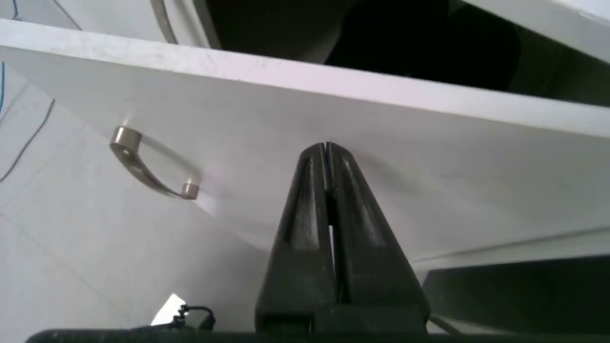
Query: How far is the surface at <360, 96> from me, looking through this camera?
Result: 11.6 cm
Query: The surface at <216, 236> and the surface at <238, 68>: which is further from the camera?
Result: the surface at <216, 236>
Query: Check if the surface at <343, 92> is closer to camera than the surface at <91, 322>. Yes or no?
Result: yes
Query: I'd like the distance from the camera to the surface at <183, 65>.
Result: 12.5 cm
